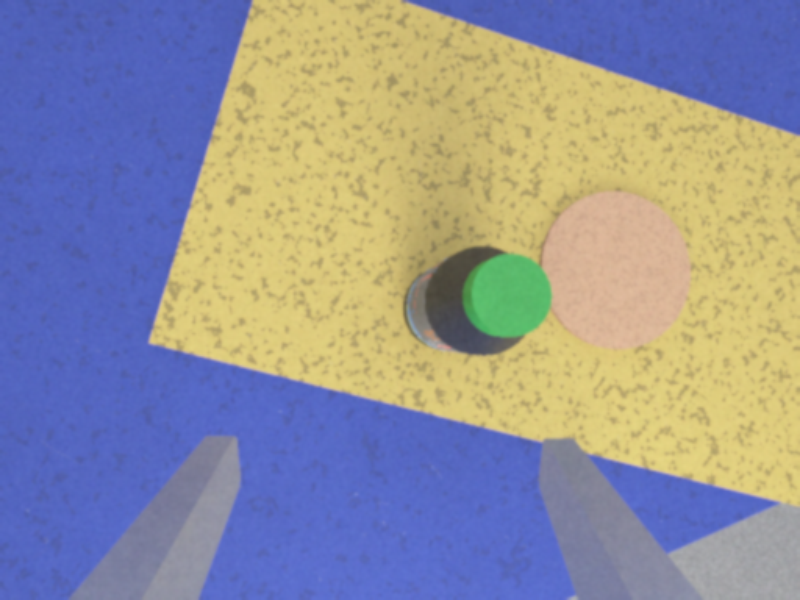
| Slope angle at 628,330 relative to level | 0° |
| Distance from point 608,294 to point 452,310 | 147 millimetres |
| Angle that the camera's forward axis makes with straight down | 8° |
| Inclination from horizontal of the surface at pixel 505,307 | 0° |
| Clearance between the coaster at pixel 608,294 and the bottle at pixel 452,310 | 37 millimetres |
